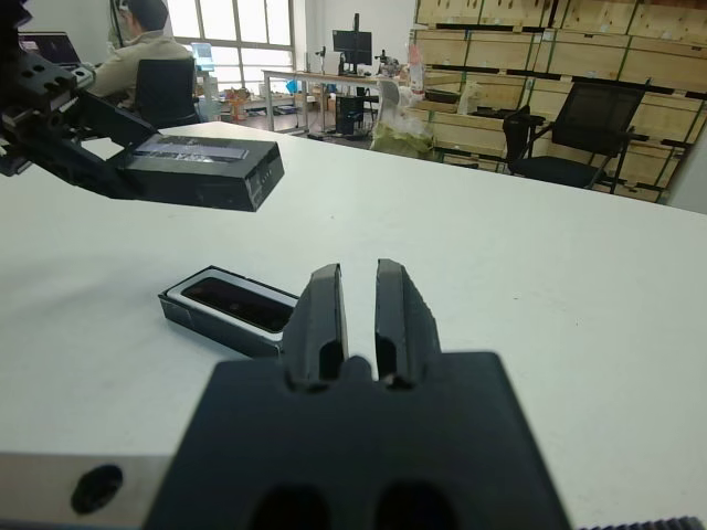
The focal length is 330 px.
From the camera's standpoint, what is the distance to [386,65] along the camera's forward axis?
3.377 metres

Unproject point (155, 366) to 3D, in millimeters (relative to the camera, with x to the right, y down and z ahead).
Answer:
(-130, 51, 203)

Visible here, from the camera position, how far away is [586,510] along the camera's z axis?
0.481 ft

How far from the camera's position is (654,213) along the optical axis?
0.494m

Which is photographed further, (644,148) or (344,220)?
(644,148)

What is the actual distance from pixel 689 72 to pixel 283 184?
8.746 feet

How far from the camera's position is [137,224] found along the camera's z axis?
1.198 ft

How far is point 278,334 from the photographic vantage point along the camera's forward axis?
204 millimetres

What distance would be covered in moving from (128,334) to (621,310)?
1.262 ft

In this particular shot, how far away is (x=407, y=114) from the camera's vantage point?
8.122 ft

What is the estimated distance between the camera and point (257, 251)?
1.081 feet

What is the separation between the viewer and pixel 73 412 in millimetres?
173

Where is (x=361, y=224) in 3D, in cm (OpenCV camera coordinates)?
(-0.4, -7.1, 39.8)

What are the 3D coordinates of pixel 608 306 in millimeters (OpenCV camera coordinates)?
(209, 20, 281)

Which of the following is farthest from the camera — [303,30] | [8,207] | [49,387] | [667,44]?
[303,30]

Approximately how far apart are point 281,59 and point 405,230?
16.774ft

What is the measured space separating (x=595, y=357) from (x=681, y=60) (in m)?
2.707

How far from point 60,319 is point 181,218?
0.610 ft

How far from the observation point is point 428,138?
2.473m

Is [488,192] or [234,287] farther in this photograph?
[488,192]

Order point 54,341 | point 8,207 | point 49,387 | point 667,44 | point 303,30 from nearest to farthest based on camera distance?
point 49,387, point 54,341, point 8,207, point 667,44, point 303,30

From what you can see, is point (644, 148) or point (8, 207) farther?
point (644, 148)

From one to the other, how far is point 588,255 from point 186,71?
212.6cm
